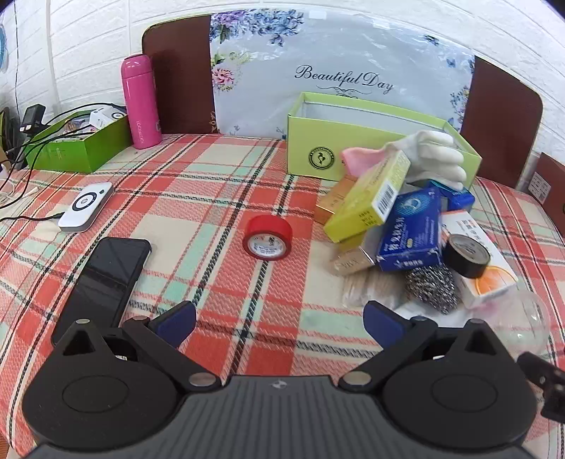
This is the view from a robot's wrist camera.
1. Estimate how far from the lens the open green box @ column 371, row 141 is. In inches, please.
11.7 inches
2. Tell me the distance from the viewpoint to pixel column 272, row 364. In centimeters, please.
17.5 centimeters
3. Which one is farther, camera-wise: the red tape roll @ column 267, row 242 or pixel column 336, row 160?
pixel column 336, row 160
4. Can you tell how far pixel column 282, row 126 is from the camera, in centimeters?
45.9 centimeters
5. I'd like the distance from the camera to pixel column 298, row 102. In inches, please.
13.9 inches
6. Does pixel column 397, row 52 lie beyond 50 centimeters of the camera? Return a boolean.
false
